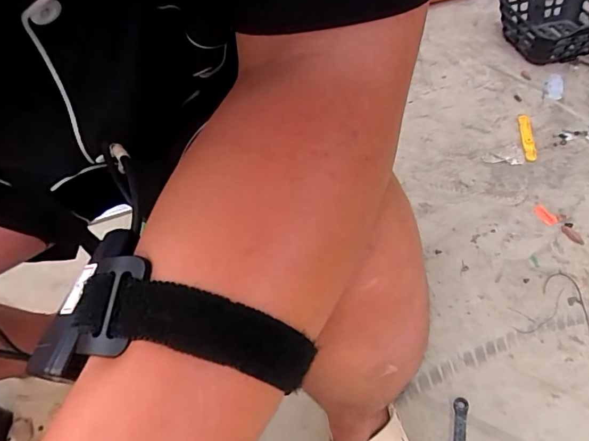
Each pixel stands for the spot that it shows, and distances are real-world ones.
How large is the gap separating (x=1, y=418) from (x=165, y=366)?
2.232ft

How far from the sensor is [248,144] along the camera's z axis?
0.17 meters

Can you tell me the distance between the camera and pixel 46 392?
67.7 cm

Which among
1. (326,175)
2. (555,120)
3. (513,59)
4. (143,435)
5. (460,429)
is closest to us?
(143,435)

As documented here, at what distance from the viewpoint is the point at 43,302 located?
2.879 feet

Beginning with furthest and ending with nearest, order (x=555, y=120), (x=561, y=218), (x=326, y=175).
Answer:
1. (x=555, y=120)
2. (x=561, y=218)
3. (x=326, y=175)

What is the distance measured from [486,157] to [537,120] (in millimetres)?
189

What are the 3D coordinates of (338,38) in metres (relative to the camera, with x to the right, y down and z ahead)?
(0.020, -0.077, 0.180)

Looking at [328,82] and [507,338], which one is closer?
[328,82]

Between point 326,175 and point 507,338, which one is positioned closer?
point 326,175

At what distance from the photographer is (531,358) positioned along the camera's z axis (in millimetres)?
669

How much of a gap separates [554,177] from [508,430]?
548 mm

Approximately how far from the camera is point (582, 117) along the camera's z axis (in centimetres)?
94.5

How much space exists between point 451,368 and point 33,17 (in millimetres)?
690

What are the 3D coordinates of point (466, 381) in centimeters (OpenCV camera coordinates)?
(28.7, 26.9, 66.8)

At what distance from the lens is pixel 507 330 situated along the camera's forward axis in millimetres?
697

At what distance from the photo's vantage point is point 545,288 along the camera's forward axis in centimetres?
72.8

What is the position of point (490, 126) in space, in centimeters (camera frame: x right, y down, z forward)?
(48.4, -23.3, 97.6)

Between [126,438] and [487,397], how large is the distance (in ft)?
2.18

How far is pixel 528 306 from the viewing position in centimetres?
71.6

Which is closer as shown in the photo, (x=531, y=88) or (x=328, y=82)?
(x=328, y=82)

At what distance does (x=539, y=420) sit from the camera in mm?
619

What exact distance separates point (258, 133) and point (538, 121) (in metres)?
1.02
